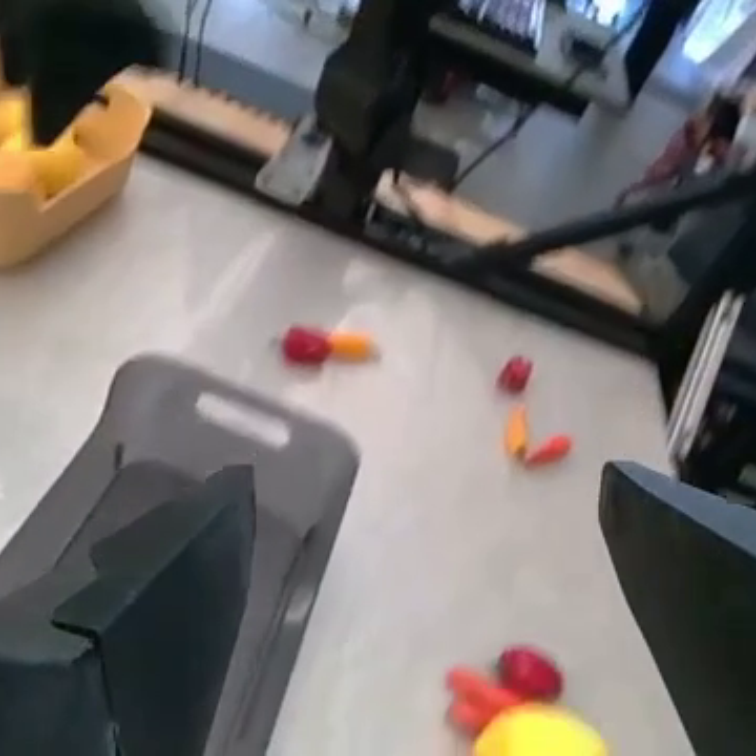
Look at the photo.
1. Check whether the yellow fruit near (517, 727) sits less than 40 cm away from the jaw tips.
Yep
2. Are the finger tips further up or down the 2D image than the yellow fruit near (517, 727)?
Up
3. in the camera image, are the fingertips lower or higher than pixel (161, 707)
Higher
